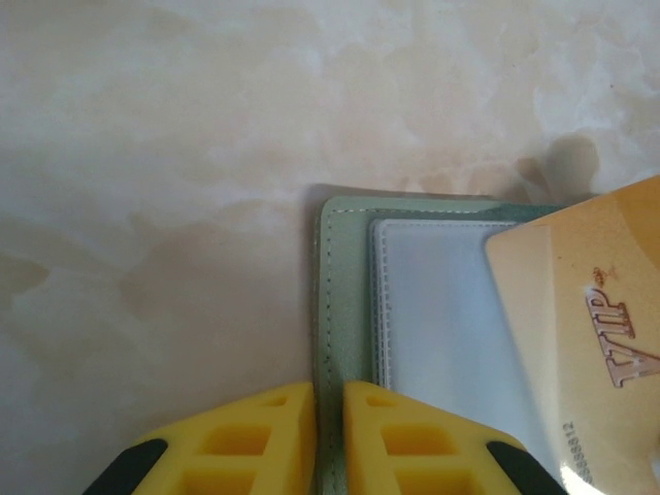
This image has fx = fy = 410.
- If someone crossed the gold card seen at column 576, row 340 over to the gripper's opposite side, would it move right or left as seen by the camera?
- Left
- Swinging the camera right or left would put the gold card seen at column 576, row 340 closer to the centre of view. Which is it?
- Right
